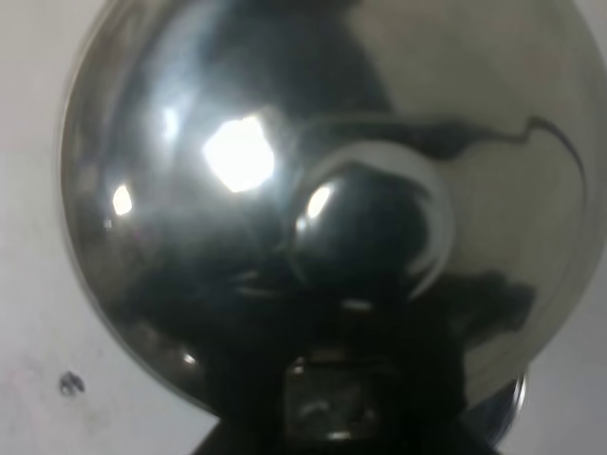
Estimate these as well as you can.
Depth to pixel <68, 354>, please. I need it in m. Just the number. 0.255
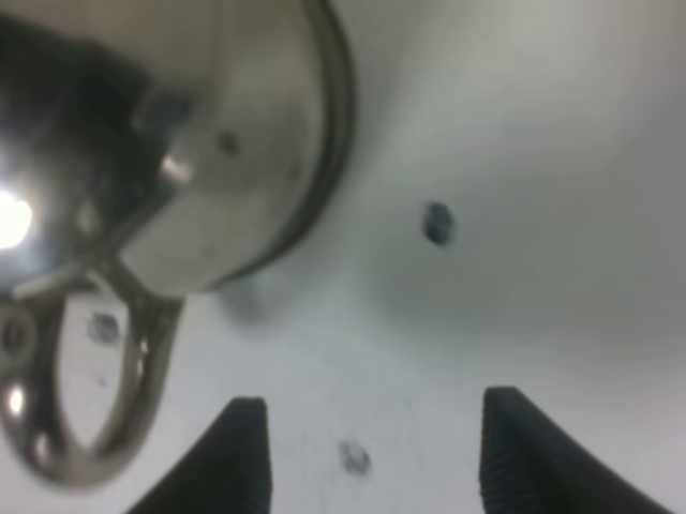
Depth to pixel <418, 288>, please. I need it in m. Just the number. 0.183
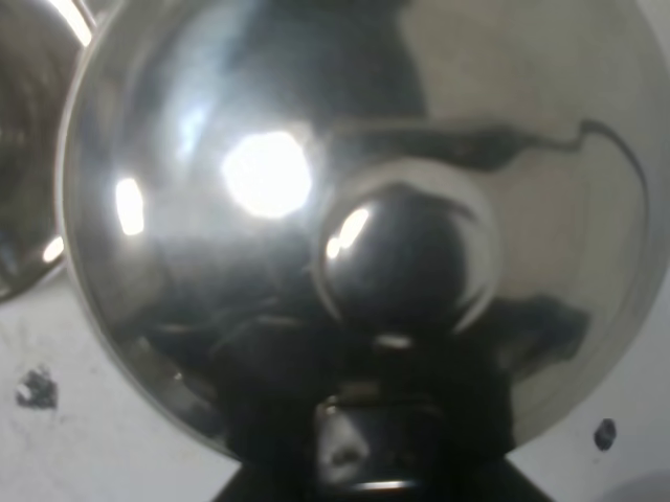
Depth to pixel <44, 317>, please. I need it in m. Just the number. 0.173
